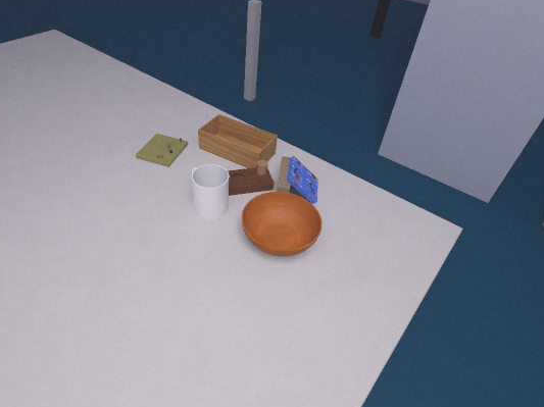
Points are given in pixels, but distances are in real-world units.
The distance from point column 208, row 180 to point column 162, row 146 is 241 millimetres.
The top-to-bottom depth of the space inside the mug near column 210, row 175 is 98 millimetres.
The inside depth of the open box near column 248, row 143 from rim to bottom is 60 millimetres.
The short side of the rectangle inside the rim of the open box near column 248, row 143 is 94 millimetres.
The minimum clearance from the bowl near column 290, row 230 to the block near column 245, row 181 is 77 millimetres.
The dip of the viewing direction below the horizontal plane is 44 degrees.
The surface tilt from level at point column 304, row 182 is 41 degrees.
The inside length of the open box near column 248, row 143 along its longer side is 190 millimetres.
